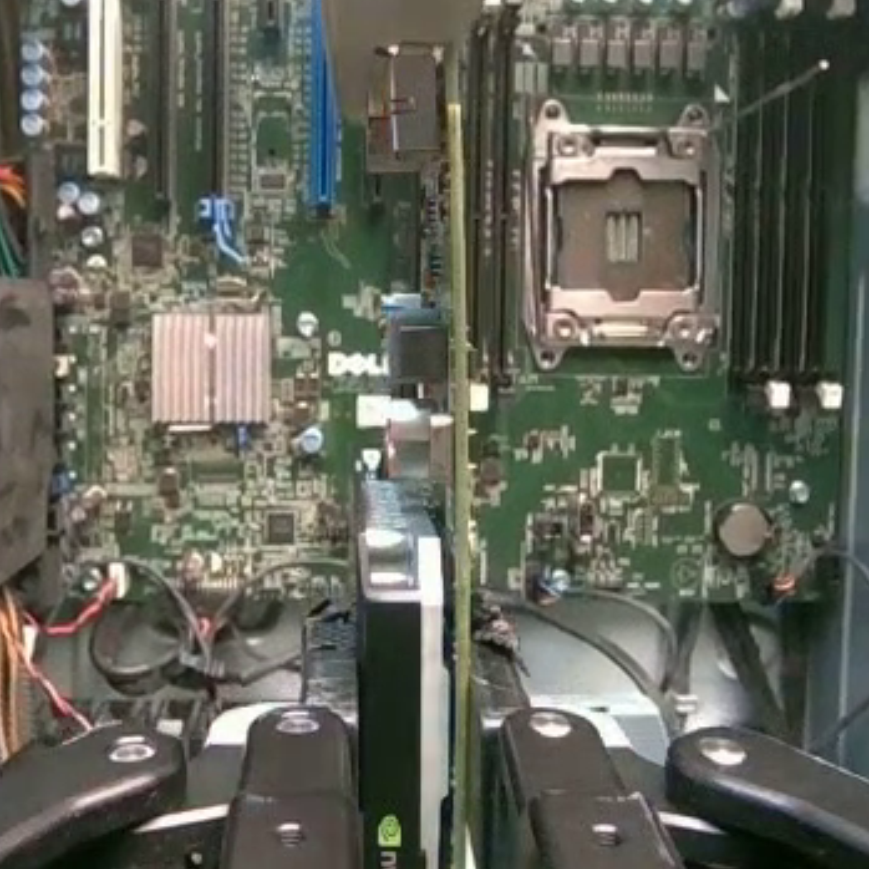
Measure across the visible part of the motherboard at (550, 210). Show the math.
Real size ≈ 30.5 cm
Edges: (48, 210), (840, 210)
Size in pixels = 840 − 48 = 792 px
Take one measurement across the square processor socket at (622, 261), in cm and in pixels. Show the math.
Real size ≈ 8.4 cm
Edges: (622, 128), (622, 347)
Size in pixels = 347 − 128 = 219 px
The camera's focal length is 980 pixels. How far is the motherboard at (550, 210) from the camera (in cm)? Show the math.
Distance = focal length × real size ÷ size in pixels = 980 × 30.5 ÷ 792 = 37.7 cm
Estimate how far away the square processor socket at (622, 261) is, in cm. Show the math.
Distance = focal length × real size ÷ size in pixels = 980 × 8.4 ÷ 219 = 37.6 cm
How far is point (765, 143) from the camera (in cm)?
37.8
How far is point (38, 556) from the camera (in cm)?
34.9
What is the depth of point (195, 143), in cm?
37.2
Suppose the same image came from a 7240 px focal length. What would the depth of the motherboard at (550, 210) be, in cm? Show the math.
Distance = focal length × real size ÷ size in pixels = 7240 × 30.5 ÷ 792 = 278.8 cm
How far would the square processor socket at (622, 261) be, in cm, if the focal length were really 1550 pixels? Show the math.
Distance = focal length × real size ÷ size in pixels = 1550 × 8.4 ÷ 219 = 59.5 cm
